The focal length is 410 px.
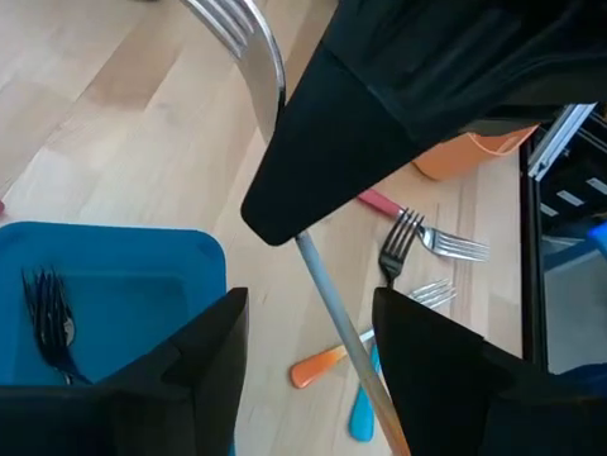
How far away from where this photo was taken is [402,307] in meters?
0.09

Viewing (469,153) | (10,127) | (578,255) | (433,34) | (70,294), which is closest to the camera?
(433,34)

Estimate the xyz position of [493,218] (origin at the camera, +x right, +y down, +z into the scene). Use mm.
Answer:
(214, -11, 481)

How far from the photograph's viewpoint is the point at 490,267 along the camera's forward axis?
446 mm

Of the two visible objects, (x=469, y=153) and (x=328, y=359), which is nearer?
(x=328, y=359)

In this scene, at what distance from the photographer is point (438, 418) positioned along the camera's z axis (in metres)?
0.07

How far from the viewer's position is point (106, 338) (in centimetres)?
25.7

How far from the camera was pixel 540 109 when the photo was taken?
10.4 cm

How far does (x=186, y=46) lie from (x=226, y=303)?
360 mm

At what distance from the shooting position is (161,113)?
1.121 ft

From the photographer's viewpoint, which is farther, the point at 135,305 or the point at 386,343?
the point at 135,305

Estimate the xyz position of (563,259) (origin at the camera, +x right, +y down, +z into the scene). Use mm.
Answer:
(636, 76, 1050)

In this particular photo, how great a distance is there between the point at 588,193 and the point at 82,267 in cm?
71.5

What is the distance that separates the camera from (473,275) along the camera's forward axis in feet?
1.41

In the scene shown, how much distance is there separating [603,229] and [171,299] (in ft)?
2.67

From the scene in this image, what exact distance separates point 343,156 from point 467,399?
4.7 cm

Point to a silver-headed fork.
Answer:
(244, 39)

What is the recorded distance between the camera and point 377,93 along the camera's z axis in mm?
77
